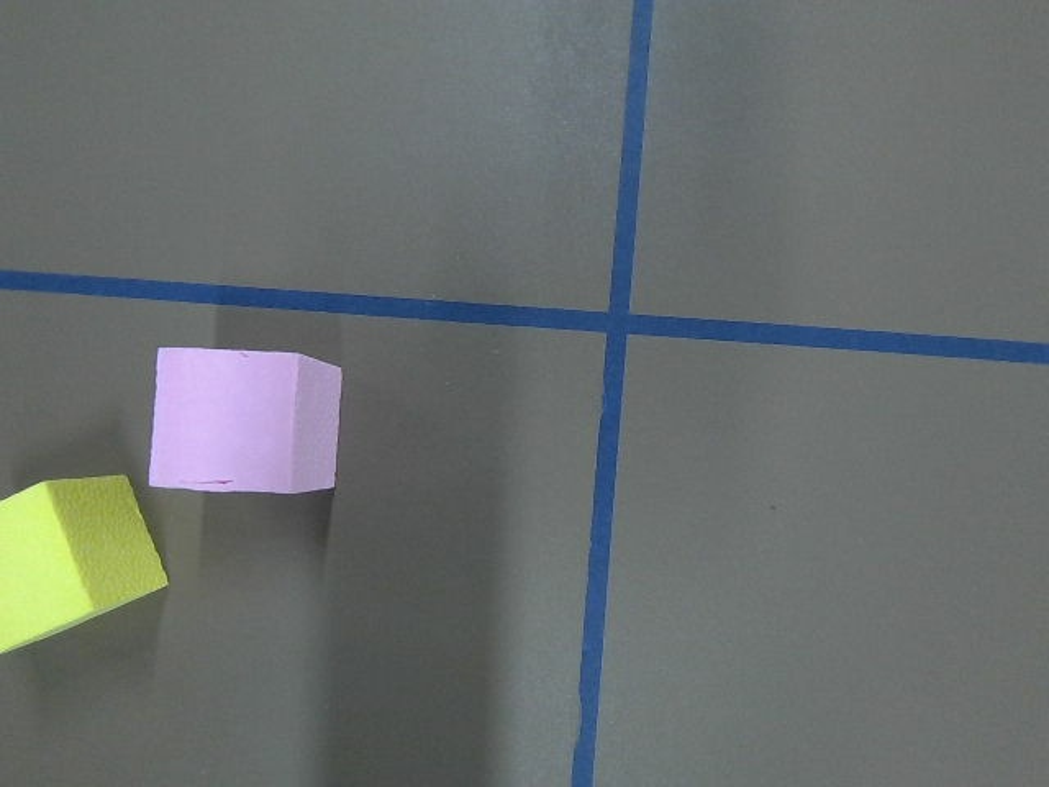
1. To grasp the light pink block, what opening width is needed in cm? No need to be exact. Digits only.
8
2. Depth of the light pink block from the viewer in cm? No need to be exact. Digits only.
32
